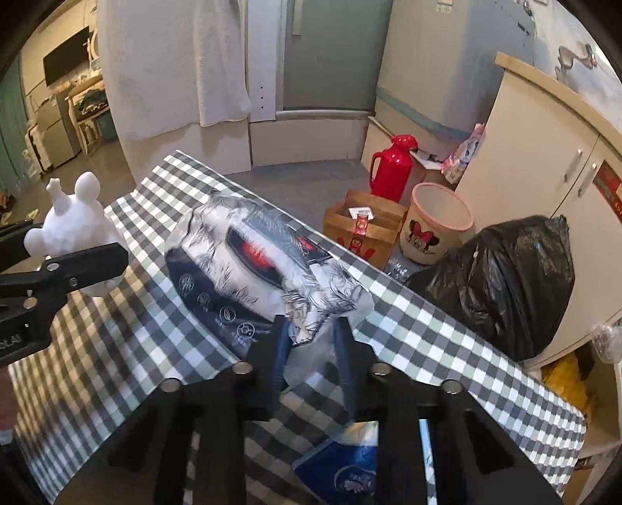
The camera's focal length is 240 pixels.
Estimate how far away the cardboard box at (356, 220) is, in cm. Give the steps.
True size ≈ 19.4 cm
Edges: (329, 207), (397, 240)
Apparent size = √((397 - 329)² + (240 - 207)²) = 76 px
Depth = focal length × true size / apparent size = 240 × 19.4 / 76 = 61.3 cm
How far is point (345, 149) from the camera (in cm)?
117.3
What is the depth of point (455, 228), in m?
0.630
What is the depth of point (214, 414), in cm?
5.5
